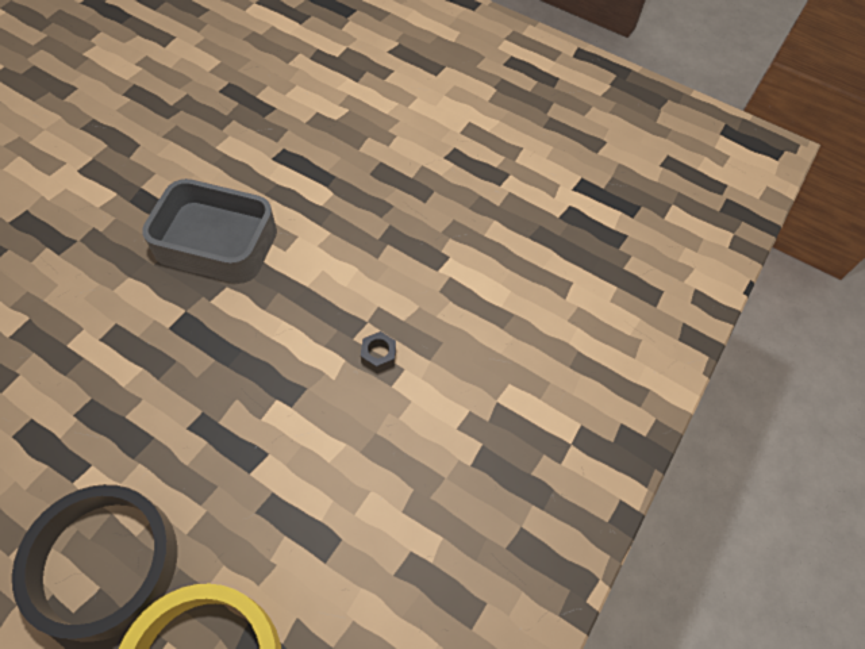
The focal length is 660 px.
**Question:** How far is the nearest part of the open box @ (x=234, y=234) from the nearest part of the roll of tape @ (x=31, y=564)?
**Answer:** 7.0 inches

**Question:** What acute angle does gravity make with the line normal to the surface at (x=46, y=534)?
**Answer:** 89°

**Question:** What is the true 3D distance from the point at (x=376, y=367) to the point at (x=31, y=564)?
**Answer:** 9.9 inches

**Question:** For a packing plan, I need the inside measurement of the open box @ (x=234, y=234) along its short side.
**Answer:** 2.4 inches

